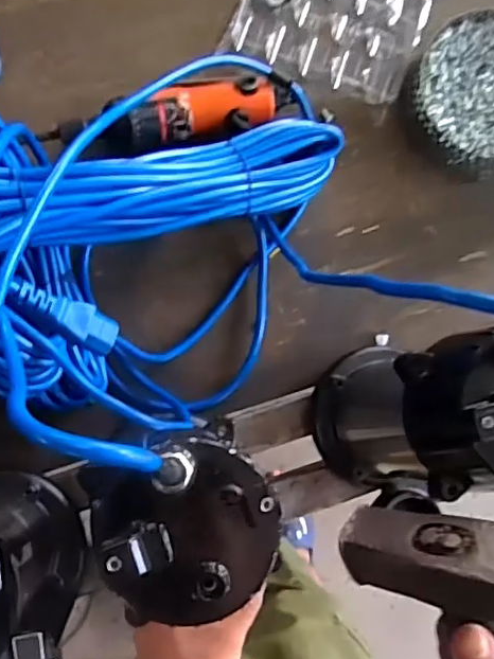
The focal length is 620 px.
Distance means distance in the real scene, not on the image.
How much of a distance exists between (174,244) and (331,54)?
22.0 cm

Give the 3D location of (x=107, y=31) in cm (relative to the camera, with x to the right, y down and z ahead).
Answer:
(-12.5, -26.4, 57.9)

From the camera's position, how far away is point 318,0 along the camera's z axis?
599mm

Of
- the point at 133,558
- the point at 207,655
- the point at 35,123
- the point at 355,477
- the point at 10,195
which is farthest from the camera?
the point at 35,123

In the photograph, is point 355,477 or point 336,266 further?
point 336,266

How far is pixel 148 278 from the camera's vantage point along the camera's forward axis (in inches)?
21.43

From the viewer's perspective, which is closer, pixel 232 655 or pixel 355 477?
pixel 232 655

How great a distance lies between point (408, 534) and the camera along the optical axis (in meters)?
0.290

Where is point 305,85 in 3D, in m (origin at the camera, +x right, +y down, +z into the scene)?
(0.051, -0.214, 0.575)

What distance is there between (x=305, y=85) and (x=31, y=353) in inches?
13.51

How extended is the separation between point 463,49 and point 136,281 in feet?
1.186

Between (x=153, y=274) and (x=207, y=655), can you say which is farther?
(x=153, y=274)

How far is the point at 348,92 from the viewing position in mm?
579

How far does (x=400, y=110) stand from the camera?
1.975 ft

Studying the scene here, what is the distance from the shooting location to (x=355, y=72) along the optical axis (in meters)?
0.579

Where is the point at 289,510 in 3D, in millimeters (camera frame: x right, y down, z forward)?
(36, 153, 517)

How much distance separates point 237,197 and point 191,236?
8.5cm

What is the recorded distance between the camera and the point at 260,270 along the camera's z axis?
1.785 feet

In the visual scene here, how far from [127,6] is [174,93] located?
12.5 cm

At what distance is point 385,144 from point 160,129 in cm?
21.2

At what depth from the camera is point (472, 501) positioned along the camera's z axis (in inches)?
57.62

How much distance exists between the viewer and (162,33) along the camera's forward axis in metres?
0.585

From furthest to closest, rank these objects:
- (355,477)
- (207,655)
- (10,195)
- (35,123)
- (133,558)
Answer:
(35,123), (355,477), (207,655), (10,195), (133,558)
